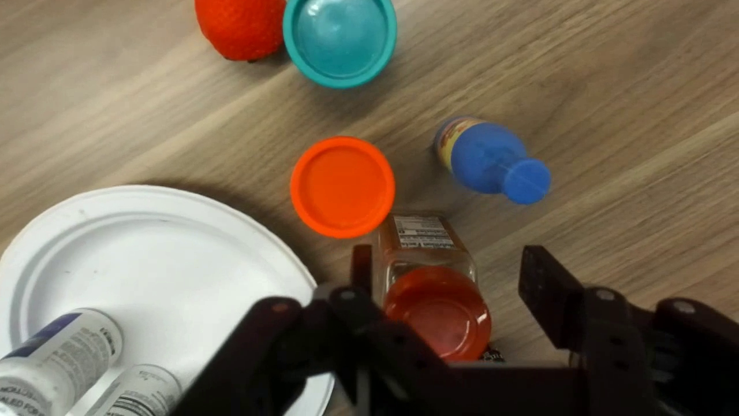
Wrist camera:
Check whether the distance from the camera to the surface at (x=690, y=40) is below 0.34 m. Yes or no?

yes

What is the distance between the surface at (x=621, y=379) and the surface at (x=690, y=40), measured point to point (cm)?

roughly 24.5 cm

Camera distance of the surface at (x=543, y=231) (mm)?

roughly 272 mm

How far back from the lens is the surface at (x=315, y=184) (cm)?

roughly 21.0 cm

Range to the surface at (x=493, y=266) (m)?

roughly 0.278 m

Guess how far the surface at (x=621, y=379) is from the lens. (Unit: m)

roughly 0.082 m

